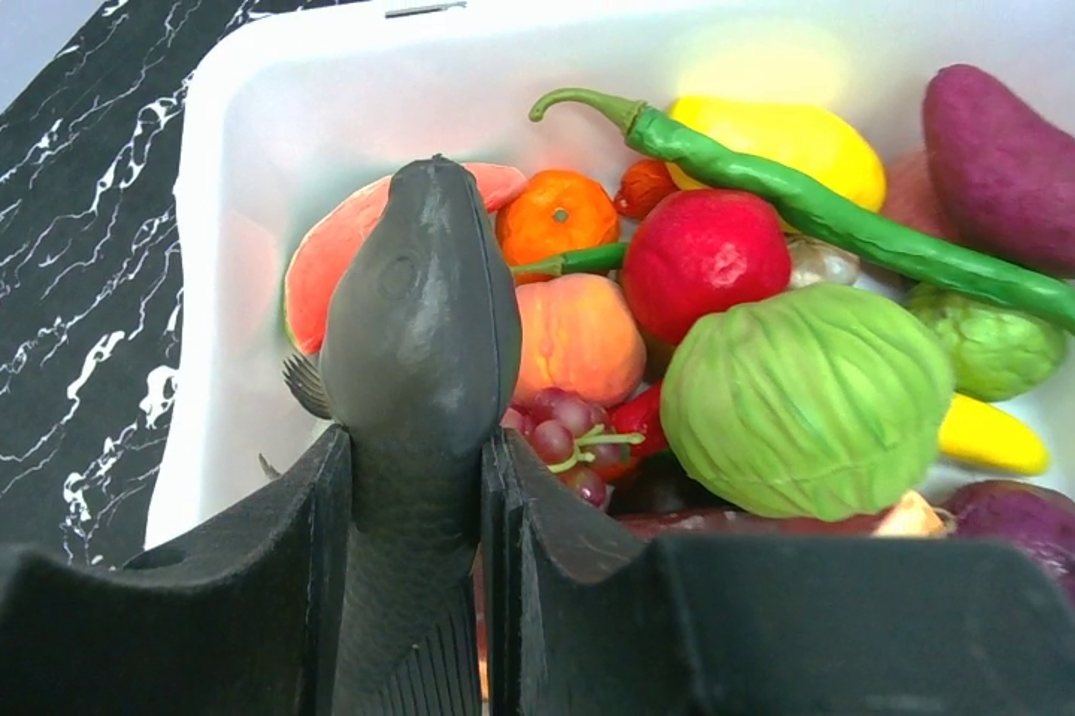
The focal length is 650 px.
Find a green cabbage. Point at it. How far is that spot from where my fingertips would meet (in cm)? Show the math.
Where the fingertips would meet: pixel (421, 439), depth ≈ 14.9 cm
Green cabbage: pixel (811, 373), depth ≈ 20.4 cm
Ahead = object depth - fingertip depth = 20.4 - 14.9 = 5.5 cm
Right of the fingertips ≈ 12.1 cm
Down from the fingertips ≈ -1.4 cm
Straight-line distance = √(ahead² + right² + down²) = √(5.5² + 12.1² + (-1.4)²) = 13.4 cm
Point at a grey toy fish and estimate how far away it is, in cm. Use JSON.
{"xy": [411, 376], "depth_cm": 13.2}
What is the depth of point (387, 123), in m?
0.33
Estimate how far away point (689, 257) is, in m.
0.28
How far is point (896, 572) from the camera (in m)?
0.03
